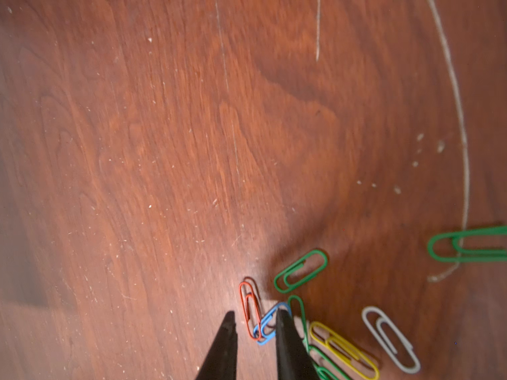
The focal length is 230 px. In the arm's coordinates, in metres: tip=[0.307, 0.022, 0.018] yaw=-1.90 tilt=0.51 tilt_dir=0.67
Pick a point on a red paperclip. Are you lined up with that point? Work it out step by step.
Red paperclip: pixel (250, 308)
Going straight down, the gripper lands at: (269, 309)
Offset right in the picture ≈ -0.010 m
Offset up in the picture ≈ -0.002 m
Picture right, in the arm's axes = (cos(yaw), sin(yaw)) = (cos(-1.90), sin(-1.90)) = (-0.323, -0.946)
Picture up, in the arm's axes = (-sin(yaw), cos(yaw)) = (0.946, -0.323)
Move = offset right × picture right + offset up × picture up = -0.010 × (-0.323, -0.946) + (-0.002) × (0.946, -0.323) = (0.001, 0.010) m
Goal = tip + move = (0.307, 0.022) + (0.001, 0.010) = (0.308, 0.032) m
Length of the move = √(0.001² + 0.010²) = 0.010 m
Lined up (within 0.02 m)? 0.010 < 0.02, so yes
